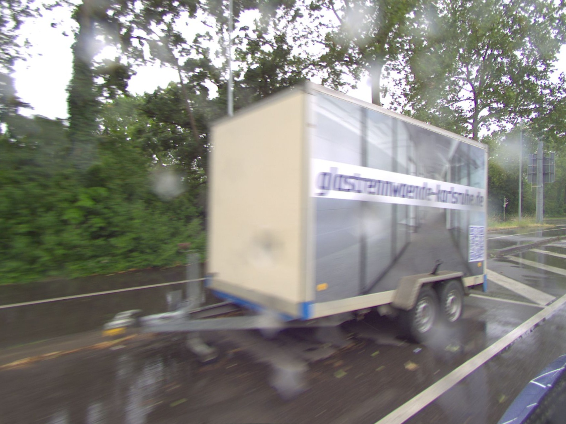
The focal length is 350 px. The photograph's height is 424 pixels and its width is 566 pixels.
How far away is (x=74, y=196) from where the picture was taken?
24.8ft

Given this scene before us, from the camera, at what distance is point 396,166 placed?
4.24 meters

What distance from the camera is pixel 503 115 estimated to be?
69.7 feet

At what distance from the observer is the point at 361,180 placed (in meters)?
3.80

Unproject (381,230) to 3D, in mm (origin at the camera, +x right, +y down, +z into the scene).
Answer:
(1084, 197, 3982)

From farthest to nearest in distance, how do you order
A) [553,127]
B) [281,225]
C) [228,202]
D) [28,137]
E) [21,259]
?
[553,127], [28,137], [21,259], [228,202], [281,225]

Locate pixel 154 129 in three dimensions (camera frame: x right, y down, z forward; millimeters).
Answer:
(-4803, -2979, 12845)

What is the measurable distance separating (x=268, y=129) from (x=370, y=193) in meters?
1.29

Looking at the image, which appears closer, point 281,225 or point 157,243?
point 281,225

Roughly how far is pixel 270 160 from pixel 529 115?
2621 cm

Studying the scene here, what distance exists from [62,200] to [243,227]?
15.9 feet

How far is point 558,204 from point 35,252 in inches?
3246

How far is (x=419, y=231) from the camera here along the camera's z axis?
4507 mm

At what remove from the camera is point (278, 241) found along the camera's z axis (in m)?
3.62

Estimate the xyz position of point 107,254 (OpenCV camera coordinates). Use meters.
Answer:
(-3.88, 0.91, 7.55)

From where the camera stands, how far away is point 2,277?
5918 millimetres

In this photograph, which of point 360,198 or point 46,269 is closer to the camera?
point 360,198

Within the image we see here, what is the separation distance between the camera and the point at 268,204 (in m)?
3.80

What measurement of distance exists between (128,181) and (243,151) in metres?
6.15

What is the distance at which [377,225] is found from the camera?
12.9 ft

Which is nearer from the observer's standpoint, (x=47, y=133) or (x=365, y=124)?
(x=365, y=124)

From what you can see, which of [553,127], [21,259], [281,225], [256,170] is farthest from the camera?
[553,127]

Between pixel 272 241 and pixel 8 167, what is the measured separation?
24.3 ft
